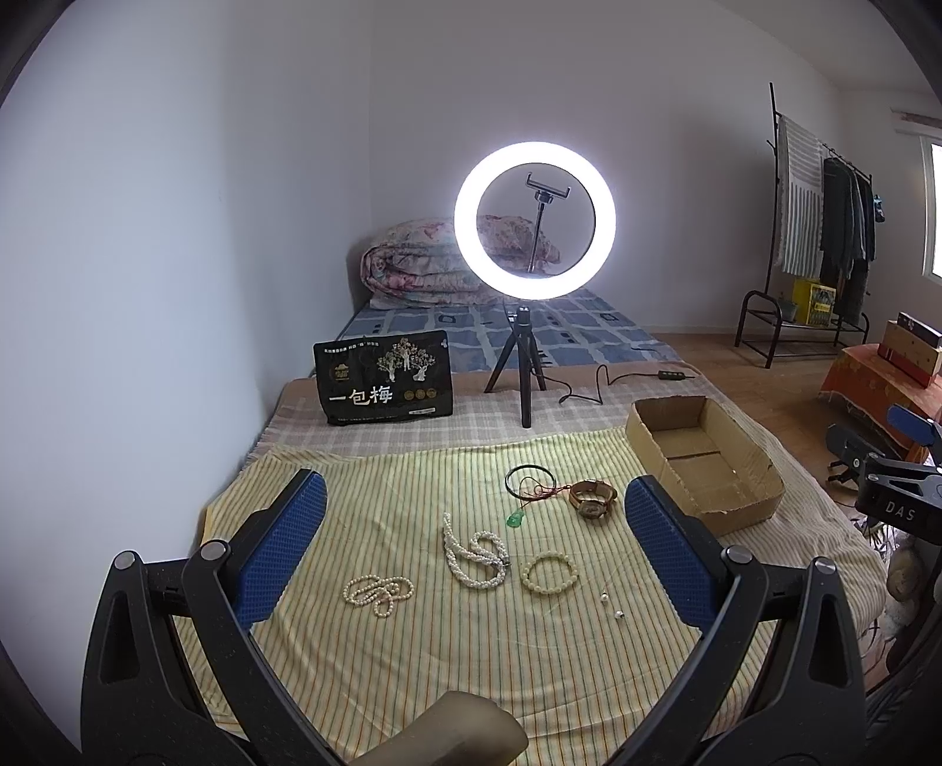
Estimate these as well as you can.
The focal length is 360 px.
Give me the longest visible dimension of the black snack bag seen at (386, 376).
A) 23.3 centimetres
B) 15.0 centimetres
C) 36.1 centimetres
A) 23.3 centimetres
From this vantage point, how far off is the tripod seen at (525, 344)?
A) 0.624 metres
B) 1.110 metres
A) 0.624 metres
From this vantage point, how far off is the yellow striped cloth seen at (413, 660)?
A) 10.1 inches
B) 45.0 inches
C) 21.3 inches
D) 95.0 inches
A) 10.1 inches
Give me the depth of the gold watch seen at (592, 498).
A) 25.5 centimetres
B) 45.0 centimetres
B) 45.0 centimetres
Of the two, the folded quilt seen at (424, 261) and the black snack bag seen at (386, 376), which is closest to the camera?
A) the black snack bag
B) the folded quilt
A) the black snack bag
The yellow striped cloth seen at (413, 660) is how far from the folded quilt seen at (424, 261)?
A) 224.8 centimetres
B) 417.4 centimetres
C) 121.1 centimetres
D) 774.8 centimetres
C) 121.1 centimetres
